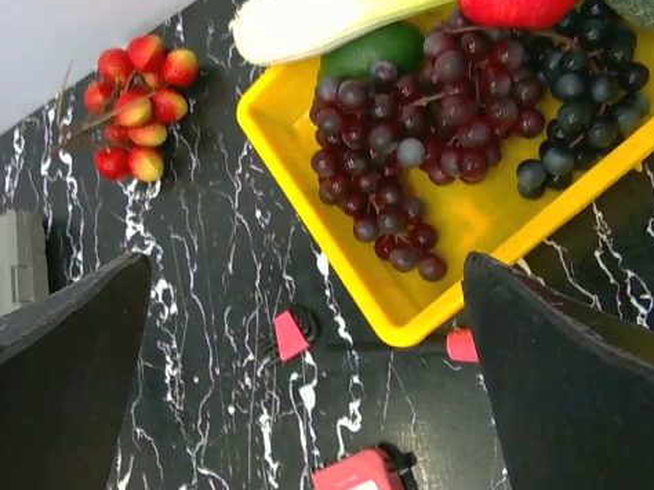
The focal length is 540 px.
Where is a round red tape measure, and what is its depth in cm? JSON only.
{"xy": [363, 489], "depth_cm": 37.0}
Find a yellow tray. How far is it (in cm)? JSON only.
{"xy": [283, 156], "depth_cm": 43.5}
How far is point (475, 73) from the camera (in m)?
0.364
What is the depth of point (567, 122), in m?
0.325
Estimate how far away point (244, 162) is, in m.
0.526
